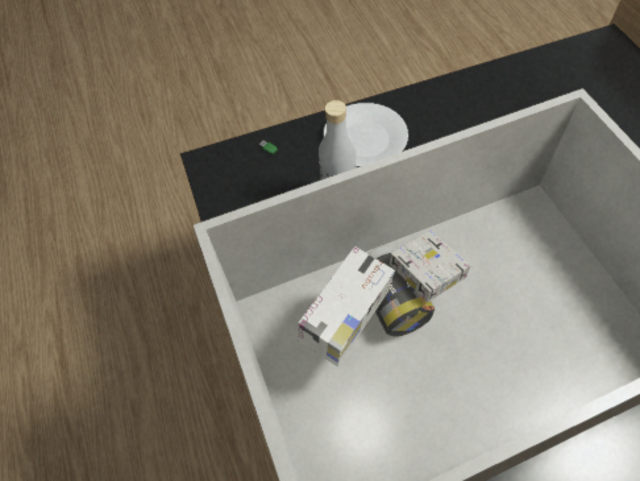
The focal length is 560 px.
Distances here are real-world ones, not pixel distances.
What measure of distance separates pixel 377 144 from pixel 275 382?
48.7 cm

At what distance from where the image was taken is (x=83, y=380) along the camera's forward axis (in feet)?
5.036

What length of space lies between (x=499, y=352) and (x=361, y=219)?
290mm

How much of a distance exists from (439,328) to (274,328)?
0.841ft

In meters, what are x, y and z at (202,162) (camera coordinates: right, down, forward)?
(-0.222, -0.147, 1.060)

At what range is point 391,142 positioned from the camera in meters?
1.052

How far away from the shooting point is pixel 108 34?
2.284 metres

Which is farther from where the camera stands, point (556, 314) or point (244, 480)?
point (244, 480)

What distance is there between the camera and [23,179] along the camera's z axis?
190.9 cm

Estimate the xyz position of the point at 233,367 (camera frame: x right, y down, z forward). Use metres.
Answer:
(-0.233, 0.344, 1.530)

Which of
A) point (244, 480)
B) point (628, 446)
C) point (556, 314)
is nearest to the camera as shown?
point (628, 446)

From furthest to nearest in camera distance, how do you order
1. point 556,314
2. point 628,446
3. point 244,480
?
point 244,480, point 556,314, point 628,446

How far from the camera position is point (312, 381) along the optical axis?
82.7cm

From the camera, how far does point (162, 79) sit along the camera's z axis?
2.132 meters

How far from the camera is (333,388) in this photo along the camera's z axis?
2.692 feet

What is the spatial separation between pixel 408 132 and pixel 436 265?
37.4cm

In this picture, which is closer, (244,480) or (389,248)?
(389,248)

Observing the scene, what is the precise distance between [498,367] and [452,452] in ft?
0.476

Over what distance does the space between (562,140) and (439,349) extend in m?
0.392

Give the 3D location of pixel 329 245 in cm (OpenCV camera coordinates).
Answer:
(1.6, 0.8, 87.3)

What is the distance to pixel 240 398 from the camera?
58.43 inches

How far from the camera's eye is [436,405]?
2.621 ft
